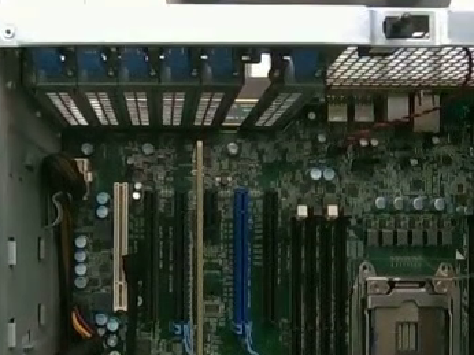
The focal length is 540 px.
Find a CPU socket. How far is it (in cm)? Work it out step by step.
Location: (407, 348)
Opposite edges: (352, 335), (459, 335)
Size in the image = 459 - 352 = 107 px
True size ~ 7.5 cm
Depth = focal length * true size / size in the image = 540 * 7.5 / 107 = 37.9 cm
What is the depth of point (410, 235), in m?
0.37
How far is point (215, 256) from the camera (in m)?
0.37
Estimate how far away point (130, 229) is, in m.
0.37
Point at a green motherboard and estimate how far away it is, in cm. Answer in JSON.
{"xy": [333, 218], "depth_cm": 35.9}
